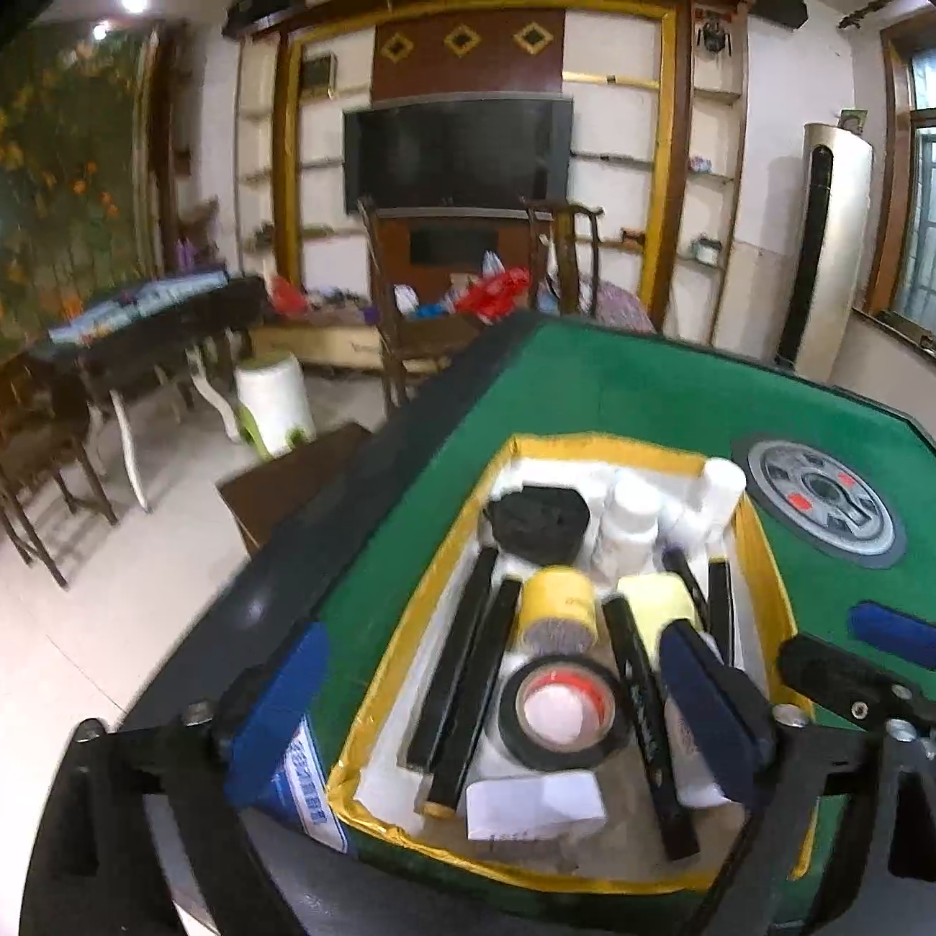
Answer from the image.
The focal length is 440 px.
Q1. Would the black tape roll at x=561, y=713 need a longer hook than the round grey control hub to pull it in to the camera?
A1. no

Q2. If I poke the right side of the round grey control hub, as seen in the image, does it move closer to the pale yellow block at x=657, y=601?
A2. yes

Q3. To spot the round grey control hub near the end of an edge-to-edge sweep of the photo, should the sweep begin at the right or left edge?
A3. left

